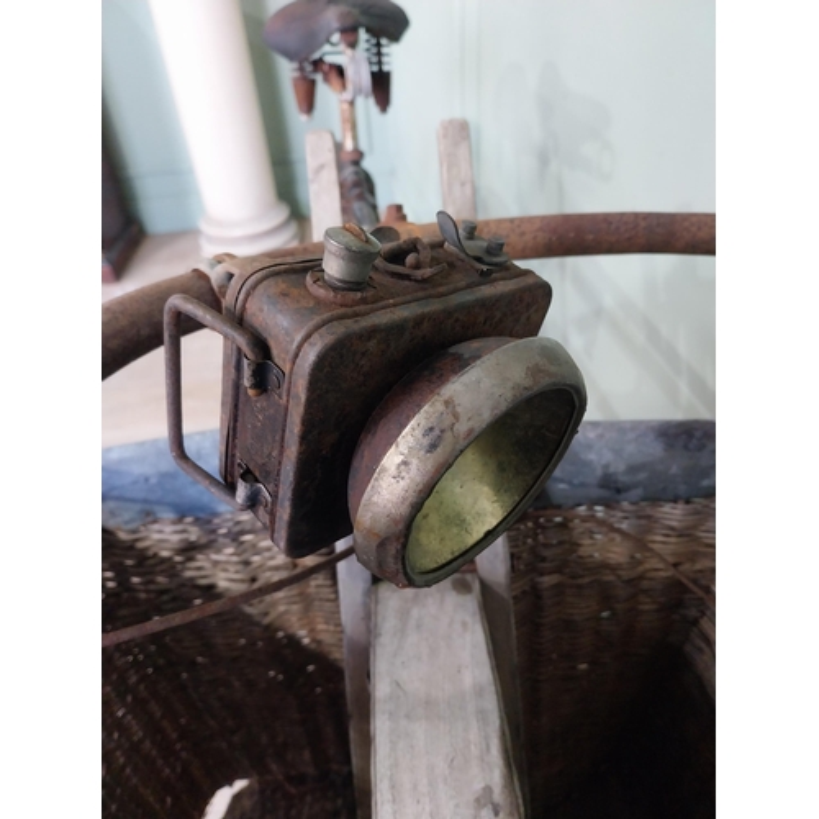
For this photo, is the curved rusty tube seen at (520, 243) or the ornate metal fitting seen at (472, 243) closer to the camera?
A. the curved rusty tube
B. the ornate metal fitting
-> B
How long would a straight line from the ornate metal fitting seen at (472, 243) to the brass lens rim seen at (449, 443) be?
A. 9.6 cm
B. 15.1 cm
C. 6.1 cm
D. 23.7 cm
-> A
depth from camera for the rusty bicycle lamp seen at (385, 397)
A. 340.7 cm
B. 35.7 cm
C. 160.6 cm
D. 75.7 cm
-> B
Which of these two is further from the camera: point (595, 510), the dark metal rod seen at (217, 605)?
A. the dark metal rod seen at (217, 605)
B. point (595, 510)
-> B
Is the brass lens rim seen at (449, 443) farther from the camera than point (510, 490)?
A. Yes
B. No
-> B
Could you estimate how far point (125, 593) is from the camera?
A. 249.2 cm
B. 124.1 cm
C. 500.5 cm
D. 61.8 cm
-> D
